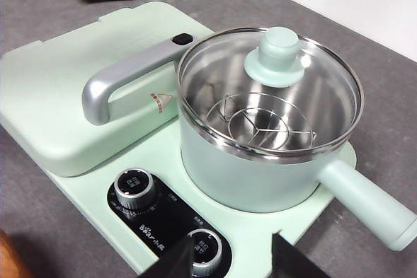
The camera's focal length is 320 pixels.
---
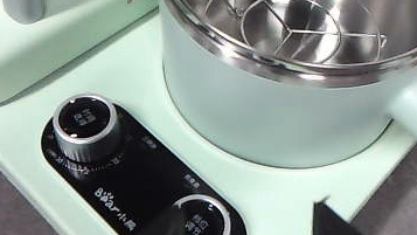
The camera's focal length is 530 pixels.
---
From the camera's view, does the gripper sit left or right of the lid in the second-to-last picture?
Left.
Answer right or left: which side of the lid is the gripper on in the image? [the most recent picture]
Left.
